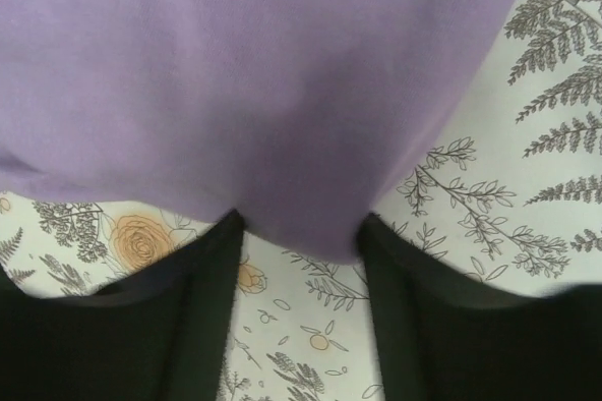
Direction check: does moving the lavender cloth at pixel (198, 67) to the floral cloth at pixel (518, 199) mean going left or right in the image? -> Right
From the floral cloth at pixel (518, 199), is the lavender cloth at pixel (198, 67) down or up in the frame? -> Up
